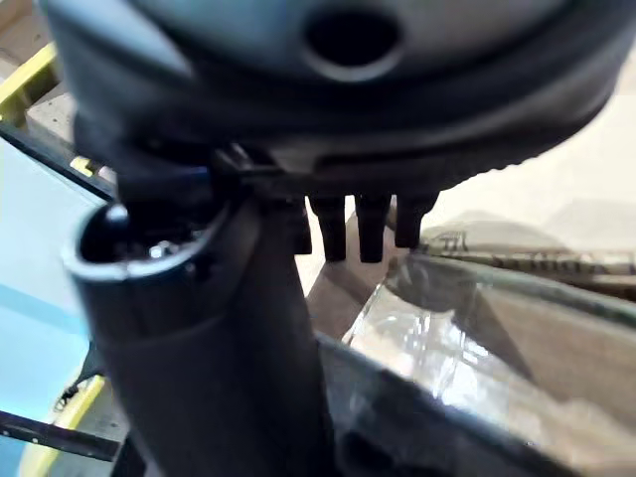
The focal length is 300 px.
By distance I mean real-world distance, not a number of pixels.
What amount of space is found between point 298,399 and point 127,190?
0.200 ft

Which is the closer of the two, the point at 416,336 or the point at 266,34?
the point at 266,34

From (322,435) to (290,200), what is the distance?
70 mm

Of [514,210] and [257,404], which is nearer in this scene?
[257,404]

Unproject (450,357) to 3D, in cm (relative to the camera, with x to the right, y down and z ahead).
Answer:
(5.1, 4.6, 12.3)

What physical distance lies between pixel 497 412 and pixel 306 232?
0.092 meters

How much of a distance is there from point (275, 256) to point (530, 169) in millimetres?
129

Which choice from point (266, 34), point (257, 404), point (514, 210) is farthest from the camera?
point (514, 210)

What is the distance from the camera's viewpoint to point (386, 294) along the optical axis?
0.515 ft

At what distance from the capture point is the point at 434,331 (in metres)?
0.132

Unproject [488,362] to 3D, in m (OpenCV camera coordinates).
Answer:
(0.062, 0.045, 0.115)

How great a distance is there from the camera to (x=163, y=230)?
5.6 cm

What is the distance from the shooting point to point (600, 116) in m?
0.123

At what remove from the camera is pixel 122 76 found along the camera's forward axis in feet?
0.157

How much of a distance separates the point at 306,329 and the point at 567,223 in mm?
107

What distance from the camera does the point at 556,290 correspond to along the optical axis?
0.106 meters

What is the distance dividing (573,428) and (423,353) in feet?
0.173

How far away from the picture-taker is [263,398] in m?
0.065

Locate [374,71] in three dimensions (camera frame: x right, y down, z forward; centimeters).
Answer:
(0.8, -2.8, 4.8)

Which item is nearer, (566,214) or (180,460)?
(180,460)

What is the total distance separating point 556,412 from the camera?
9.8 cm

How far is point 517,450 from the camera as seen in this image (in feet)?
0.294

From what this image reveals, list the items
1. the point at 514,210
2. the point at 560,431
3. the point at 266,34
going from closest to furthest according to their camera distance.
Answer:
the point at 266,34 → the point at 560,431 → the point at 514,210
